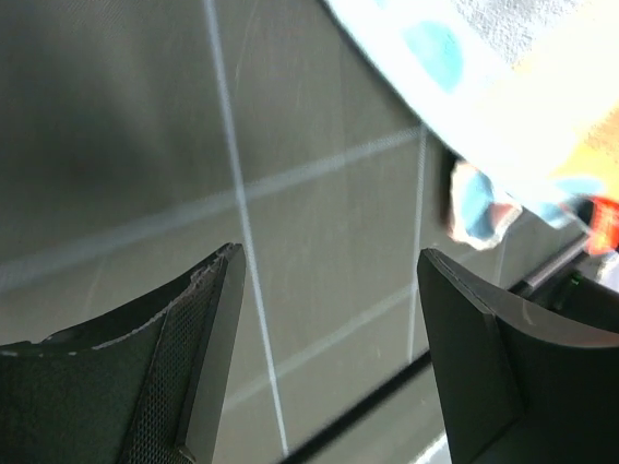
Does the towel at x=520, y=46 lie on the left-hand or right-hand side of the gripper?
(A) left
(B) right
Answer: (B) right
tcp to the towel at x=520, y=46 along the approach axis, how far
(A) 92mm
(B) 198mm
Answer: (A) 92mm
